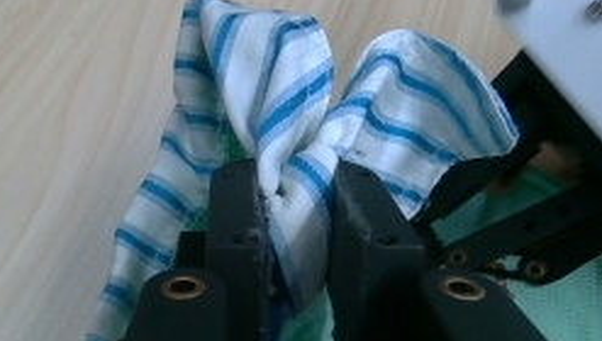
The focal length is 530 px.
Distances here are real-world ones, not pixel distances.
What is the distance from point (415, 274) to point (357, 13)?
9.23 inches

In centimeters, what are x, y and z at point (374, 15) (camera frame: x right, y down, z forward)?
(3.8, -8.3, 28.8)

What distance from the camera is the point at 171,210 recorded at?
12.3cm

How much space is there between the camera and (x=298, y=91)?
9.6cm

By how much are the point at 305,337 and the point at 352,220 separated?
25 millimetres

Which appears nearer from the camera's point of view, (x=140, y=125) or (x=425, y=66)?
(x=425, y=66)

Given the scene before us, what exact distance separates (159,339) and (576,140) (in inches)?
5.93

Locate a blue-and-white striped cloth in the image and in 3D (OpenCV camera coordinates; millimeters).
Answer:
[276,86], at (-5, -15, 95)

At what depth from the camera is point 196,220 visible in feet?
0.412

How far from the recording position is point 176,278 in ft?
0.230

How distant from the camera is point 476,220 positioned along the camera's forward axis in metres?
0.236

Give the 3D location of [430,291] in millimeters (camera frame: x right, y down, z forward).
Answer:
(17, 16, 72)

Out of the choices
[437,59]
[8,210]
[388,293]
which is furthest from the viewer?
[8,210]

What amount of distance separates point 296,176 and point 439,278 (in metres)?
0.031

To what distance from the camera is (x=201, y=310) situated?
0.210 ft

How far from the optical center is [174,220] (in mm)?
123

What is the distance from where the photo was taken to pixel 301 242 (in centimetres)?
9.3

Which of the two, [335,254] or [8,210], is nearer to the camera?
[335,254]
